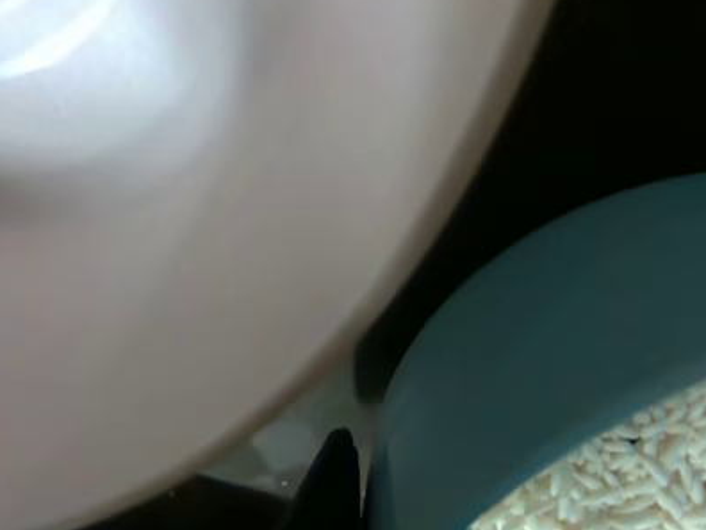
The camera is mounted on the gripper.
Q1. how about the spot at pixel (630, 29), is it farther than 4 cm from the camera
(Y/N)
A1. Y.

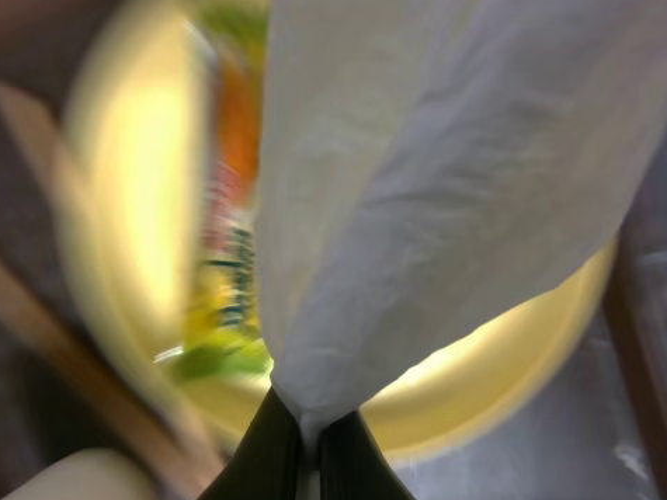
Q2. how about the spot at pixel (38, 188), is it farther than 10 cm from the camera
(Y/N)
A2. Y.

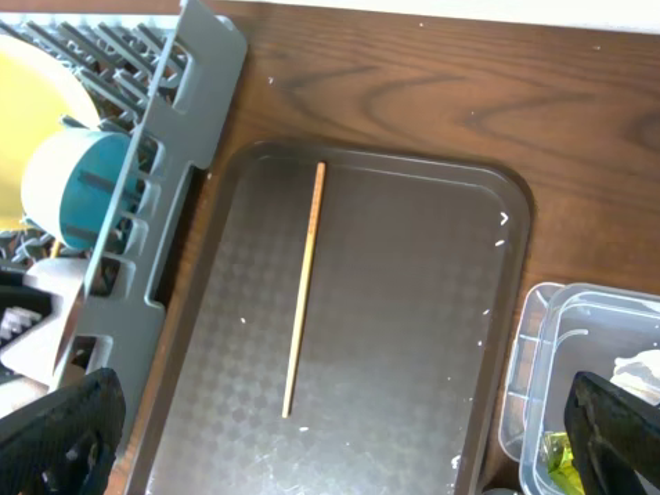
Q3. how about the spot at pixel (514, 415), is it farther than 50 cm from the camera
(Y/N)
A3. N.

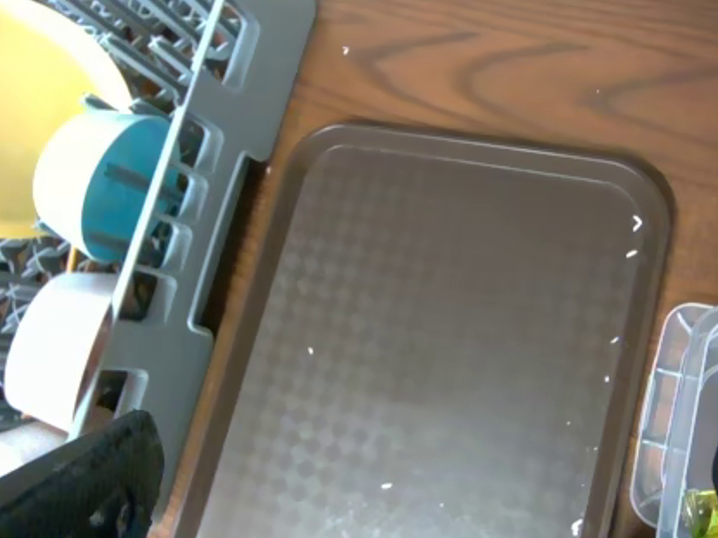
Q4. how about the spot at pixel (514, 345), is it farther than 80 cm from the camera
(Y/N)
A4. N.

